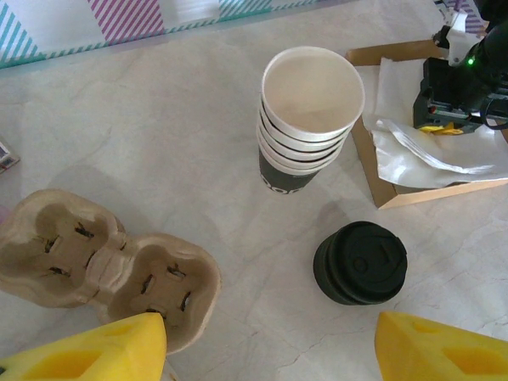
What distance separates the pulp cup carrier @ (102,263) from the camera? 31.7 cm
What distance separates the cardboard tray @ (368,136) from the camera? 42.5 cm
What distance separates the white sheet @ (442,157) from the camera? 43.8 cm
